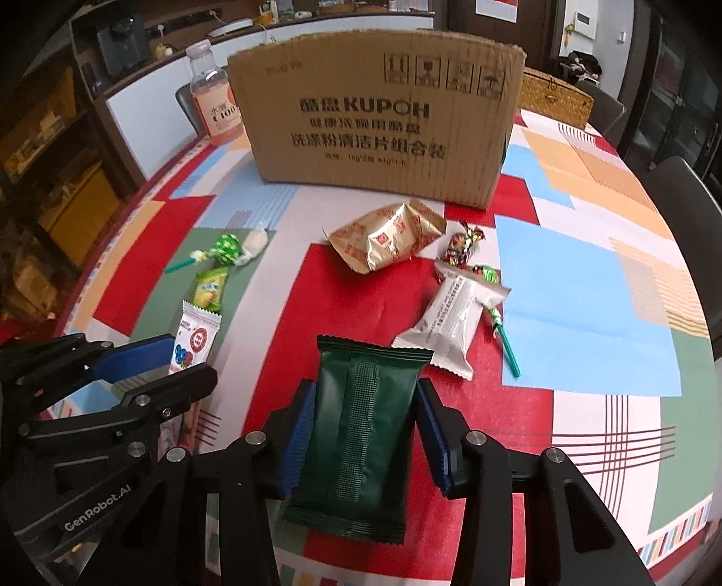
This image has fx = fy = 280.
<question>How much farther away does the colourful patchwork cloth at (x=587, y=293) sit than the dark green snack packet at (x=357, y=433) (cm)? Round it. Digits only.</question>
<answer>8</answer>
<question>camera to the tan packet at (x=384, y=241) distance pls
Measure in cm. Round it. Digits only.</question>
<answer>17</answer>
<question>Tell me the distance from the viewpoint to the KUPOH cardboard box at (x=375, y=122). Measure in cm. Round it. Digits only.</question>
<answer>18</answer>
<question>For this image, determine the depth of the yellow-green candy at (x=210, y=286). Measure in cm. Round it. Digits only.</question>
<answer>19</answer>
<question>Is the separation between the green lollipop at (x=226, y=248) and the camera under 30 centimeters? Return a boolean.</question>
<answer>True</answer>
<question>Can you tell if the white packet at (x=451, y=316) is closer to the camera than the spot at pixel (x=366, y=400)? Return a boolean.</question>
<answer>False</answer>
